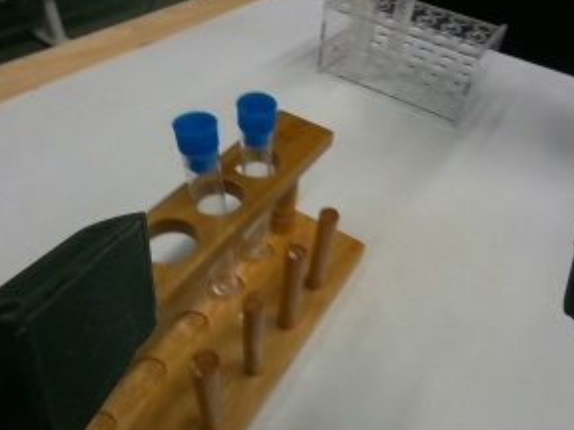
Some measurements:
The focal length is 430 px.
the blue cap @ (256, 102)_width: 14mm
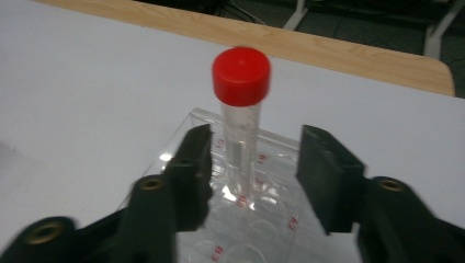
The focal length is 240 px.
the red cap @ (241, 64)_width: 19mm
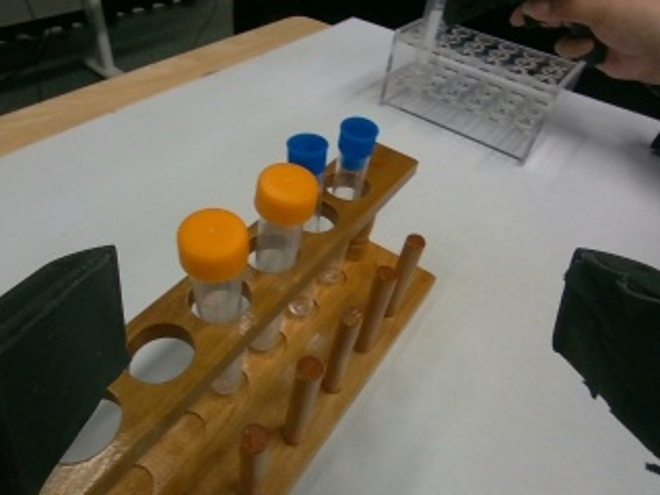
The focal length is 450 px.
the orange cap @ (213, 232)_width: 20mm
